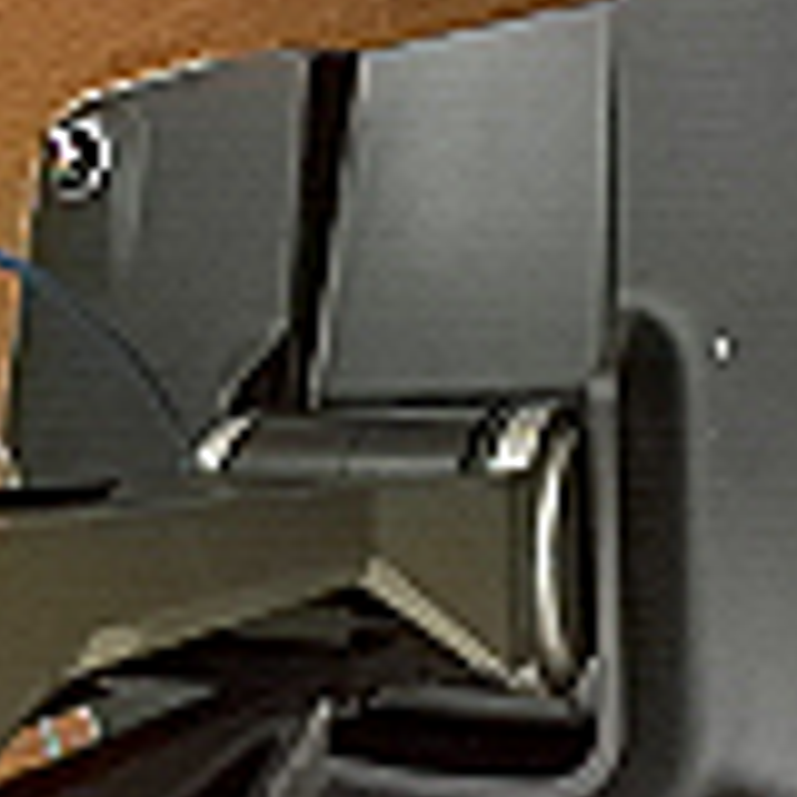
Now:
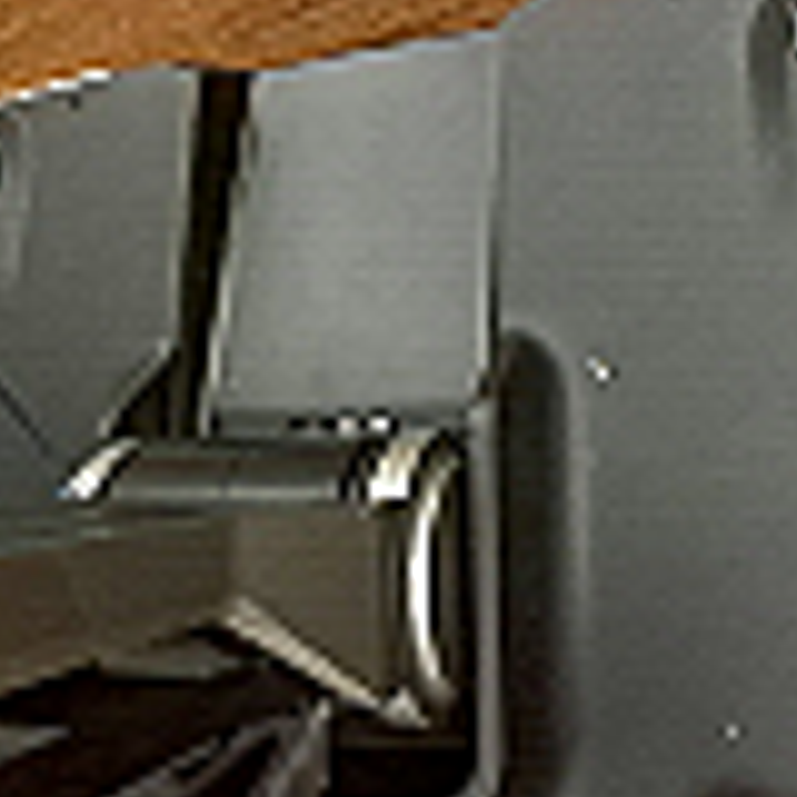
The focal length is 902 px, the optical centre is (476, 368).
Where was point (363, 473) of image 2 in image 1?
[483, 449]
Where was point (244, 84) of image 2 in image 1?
[353, 64]
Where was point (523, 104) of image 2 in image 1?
[639, 76]
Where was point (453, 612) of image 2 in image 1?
[574, 586]
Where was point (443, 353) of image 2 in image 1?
[560, 331]
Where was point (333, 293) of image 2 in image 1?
[443, 271]
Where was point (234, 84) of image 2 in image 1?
[343, 65]
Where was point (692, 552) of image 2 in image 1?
out of view
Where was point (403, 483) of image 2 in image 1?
[524, 456]
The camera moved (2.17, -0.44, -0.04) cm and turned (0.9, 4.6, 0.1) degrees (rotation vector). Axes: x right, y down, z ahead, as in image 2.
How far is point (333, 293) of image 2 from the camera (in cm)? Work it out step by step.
Match in image 1: (443, 271)
Lens distortion: small
Without the rotation = (443, 271) rotated by (-0.9, -4.6, -0.1) degrees = (370, 285)
Parallax in x = 370 - 333 = 37 px
Pixels from centre = 370 - 476 = -106 px
Depth = (focal length * move right - pixels from centre * move ahead) / parallax = (902 * 2.17 - (-106) * (-0.04)) / 37 = (1957.34 - 4.24) / 37 = 1953.1 / 37 = 52.8 cm
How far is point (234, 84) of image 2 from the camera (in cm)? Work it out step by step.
Match in image 1: (343, 65)
Lens distortion: small
Without the rotation = (343, 65) rotated by (-0.9, -4.6, -0.1) degrees = (268, 77)
Parallax in x = 268 - 234 = 34 px
Pixels from centre = 268 - 476 = -208 px
Depth = (focal length * move right - pixels from centre * move ahead) / parallax = (902 * 2.17 - (-208) * (-0.04)) / 34 = (1957.34 - 8.32) / 34 = 1949.02 / 34 = 57.3 cm
